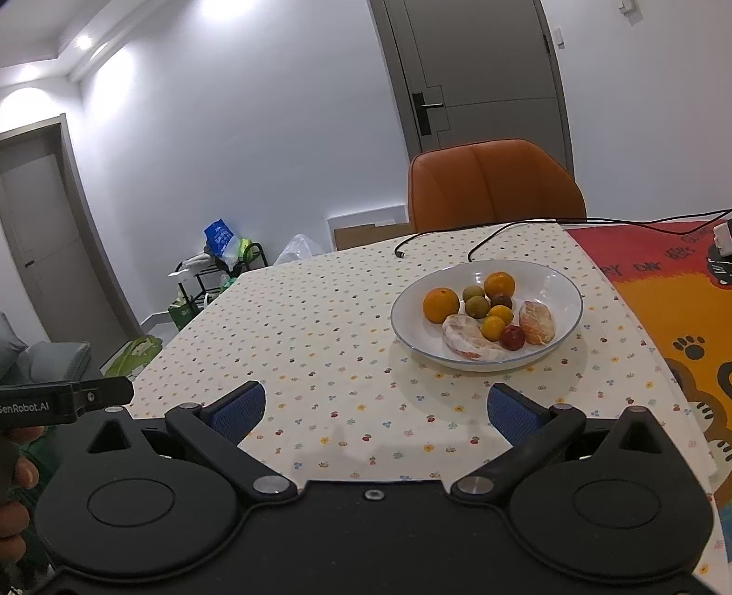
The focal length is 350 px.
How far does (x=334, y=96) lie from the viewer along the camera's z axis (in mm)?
1607

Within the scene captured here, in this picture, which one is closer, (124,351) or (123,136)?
(123,136)

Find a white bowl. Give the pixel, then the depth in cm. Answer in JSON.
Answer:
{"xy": [560, 291], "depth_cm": 34.3}

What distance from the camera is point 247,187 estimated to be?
6.310ft

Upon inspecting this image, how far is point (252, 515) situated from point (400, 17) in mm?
1949

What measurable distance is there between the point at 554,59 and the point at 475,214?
51.68 inches

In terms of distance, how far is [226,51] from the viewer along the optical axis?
1.529 metres

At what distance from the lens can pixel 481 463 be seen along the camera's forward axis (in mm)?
224

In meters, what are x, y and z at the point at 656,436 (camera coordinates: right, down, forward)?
(0.071, 0.034, 0.058)

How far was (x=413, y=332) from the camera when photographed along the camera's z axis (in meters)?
0.364

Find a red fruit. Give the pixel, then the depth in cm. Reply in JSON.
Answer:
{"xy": [512, 338], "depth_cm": 31.2}

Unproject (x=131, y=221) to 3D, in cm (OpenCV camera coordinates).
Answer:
(-179.8, -58.4, 218.1)

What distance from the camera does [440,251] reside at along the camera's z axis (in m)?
0.598

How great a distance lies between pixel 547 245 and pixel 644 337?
27.7 cm

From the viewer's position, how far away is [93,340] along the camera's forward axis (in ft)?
6.838

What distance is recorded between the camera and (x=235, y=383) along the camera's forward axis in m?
0.392

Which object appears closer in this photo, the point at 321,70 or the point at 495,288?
the point at 495,288

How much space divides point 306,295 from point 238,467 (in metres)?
0.517

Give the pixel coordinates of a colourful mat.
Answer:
(682, 310)

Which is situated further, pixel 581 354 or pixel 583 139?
pixel 583 139
